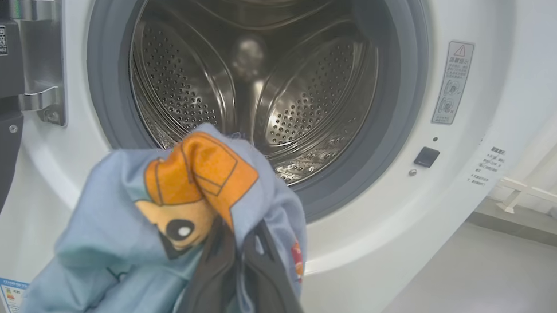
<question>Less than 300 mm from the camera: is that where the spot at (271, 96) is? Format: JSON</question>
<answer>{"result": false}</answer>
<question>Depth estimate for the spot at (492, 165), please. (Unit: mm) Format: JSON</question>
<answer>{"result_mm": 330}</answer>
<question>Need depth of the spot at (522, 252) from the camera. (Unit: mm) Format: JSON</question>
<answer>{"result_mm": 1304}</answer>
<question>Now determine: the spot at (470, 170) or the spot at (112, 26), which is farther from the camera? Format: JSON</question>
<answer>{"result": "spot at (470, 170)"}</answer>
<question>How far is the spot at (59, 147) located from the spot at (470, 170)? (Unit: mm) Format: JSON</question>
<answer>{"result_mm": 444}</answer>
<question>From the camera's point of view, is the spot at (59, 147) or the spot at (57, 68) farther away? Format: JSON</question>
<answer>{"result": "spot at (59, 147)"}</answer>
